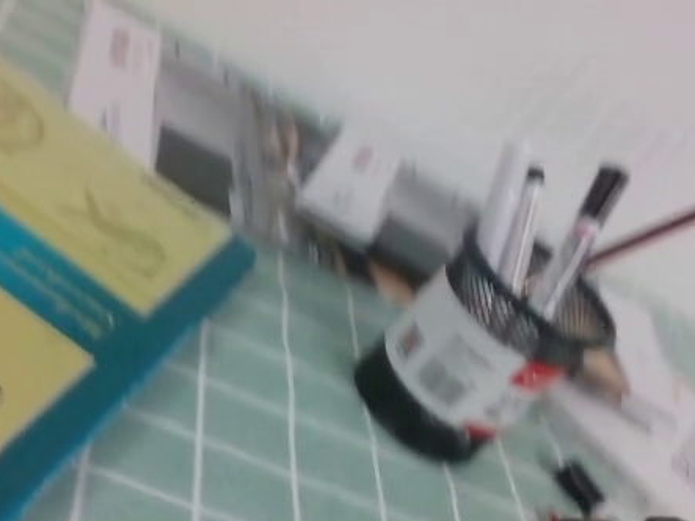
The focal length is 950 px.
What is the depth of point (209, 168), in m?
0.627
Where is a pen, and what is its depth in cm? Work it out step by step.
Location: (557, 278)
Edges: (538, 312), (619, 168)
Size in pixels = sqrt((619 - 538)^2 + (312 - 168)^2) = 165 px
True size: about 7.4 cm
Depth = focal length * true size / size in pixels = 950 * 7.4 / 165 = 42.6 cm
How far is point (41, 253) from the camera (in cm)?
41.7
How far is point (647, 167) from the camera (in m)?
0.775
